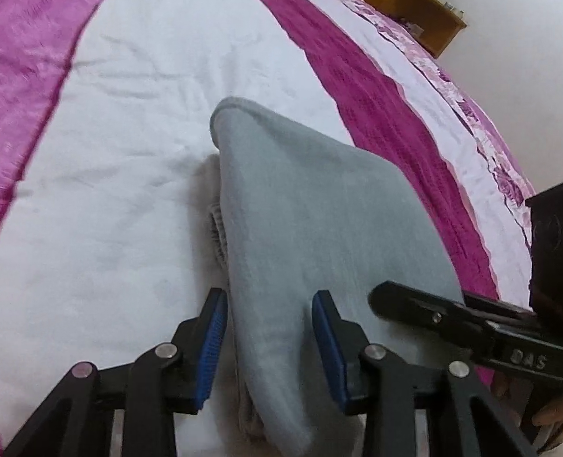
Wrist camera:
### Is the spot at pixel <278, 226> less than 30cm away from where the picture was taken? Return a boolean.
true

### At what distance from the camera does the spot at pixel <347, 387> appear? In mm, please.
67mm

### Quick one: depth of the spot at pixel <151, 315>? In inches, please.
4.9in

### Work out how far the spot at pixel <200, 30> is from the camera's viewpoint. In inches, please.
10.9in

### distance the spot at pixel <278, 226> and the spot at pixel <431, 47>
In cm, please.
234.7cm

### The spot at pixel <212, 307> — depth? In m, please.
0.101m

